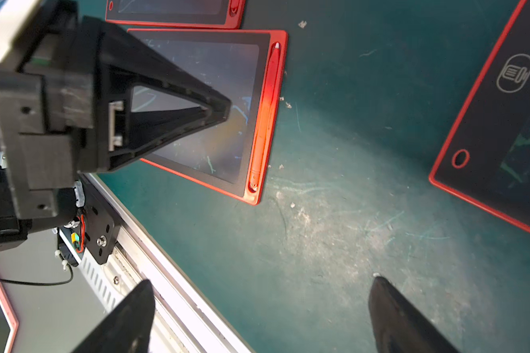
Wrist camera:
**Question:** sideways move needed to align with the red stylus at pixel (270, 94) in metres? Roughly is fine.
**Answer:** right 0.01 metres

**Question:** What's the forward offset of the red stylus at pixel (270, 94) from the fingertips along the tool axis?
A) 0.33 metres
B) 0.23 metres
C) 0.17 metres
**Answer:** C) 0.17 metres

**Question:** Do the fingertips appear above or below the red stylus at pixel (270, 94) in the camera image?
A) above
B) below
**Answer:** B) below

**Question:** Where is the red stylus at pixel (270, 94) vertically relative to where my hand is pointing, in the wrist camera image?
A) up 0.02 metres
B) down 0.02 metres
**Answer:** A) up 0.02 metres

